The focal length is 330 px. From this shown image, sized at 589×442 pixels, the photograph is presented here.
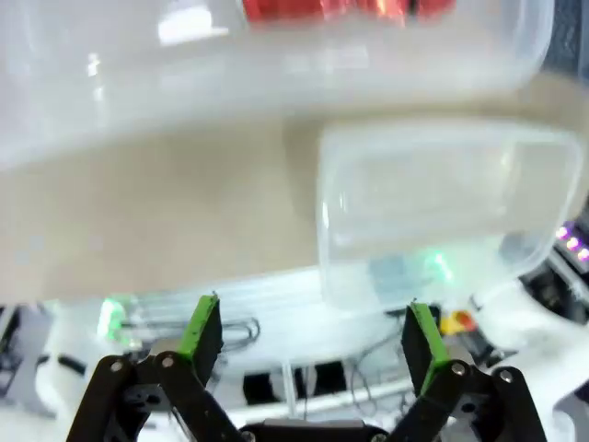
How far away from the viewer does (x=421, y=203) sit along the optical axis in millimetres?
417

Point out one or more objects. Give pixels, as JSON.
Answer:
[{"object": "red cans", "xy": [322, 8]}]

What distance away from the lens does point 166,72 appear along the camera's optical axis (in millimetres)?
284

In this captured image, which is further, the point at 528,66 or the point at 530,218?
the point at 530,218

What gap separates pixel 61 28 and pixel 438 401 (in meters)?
0.40

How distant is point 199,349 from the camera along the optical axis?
0.349 ft

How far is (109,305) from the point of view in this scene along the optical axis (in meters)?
0.60

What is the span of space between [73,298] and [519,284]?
76.4cm

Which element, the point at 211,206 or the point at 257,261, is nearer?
the point at 211,206

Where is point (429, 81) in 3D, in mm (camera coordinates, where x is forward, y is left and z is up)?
(325, -149, 159)

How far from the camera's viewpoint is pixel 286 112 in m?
0.33

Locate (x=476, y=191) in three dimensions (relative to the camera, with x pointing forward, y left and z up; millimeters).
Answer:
(419, -255, 47)

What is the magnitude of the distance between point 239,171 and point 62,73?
22.7 cm

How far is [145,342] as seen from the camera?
67.1 centimetres

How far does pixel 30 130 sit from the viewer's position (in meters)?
0.28

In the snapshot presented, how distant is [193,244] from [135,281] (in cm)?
11.2

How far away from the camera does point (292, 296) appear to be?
69.0 cm

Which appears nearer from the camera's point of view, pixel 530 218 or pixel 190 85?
pixel 190 85
